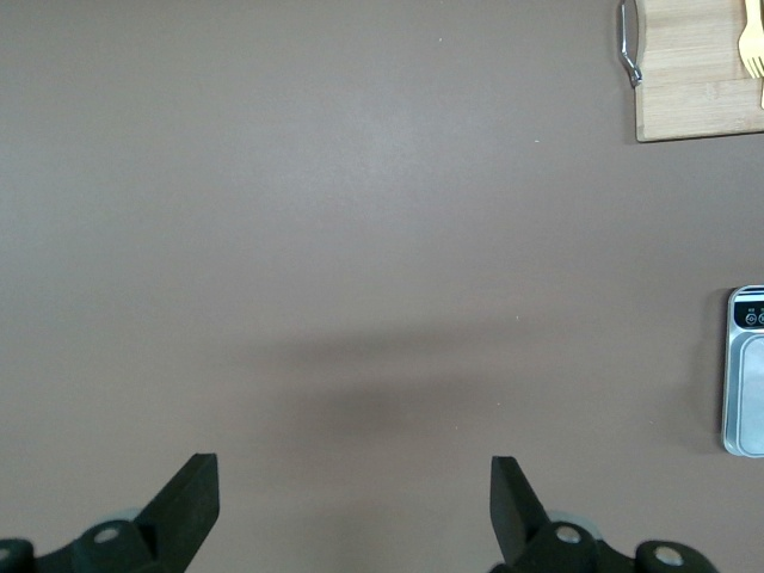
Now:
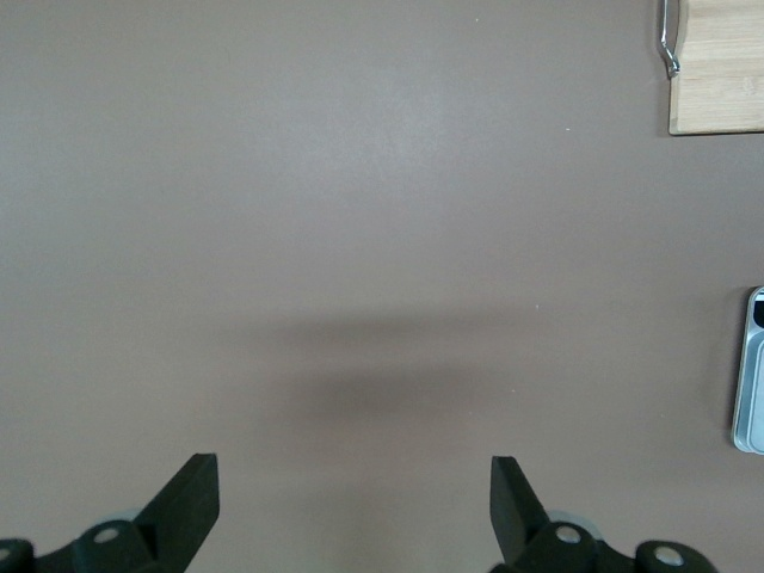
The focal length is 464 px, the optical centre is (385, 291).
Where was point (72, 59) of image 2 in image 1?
[47, 96]
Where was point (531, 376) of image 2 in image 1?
[516, 388]
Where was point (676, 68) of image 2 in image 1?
[638, 77]
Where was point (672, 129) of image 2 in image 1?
[639, 136]
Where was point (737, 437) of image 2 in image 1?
[727, 440]
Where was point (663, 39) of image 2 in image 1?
[623, 50]
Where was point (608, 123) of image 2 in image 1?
[576, 133]
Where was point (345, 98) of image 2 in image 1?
[315, 121]
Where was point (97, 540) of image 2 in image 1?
on the gripper
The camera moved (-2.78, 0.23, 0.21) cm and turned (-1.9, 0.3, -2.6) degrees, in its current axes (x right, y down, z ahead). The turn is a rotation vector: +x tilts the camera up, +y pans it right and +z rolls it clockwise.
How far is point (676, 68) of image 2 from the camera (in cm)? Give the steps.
Same point in image 1: (638, 77)
Lens distortion: small
Corrected for the turn = (638, 77) rotated by (1.9, -0.3, 2.6) degrees = (649, 71)
Shift in x = 649 - 676 = -27 px
Pixels from centre = 649 - 385 = 264 px
Depth = (focal length * move right - pixels from centre * move ahead) / shift = (464 * (-2.78) - 264 * 0.21) / (-27) = (-1289.92 - 55.44) / (-27) = -1345.36 / (-27) = 49.8 cm
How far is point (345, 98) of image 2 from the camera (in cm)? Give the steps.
Same point in image 1: (315, 121)
Lens distortion: small
Corrected for the turn = (315, 121) rotated by (1.9, -0.3, 2.6) degrees = (320, 100)
Shift in x = 320 - 345 = -25 px
Pixels from centre = 320 - 385 = -65 px
Depth = (focal length * move right - pixels from centre * move ahead) / shift = (464 * (-2.78) - (-65) * 0.21) / (-25) = (-1289.92 - (-13.65)) / (-25) = -1276.27 / (-25) = 51.1 cm
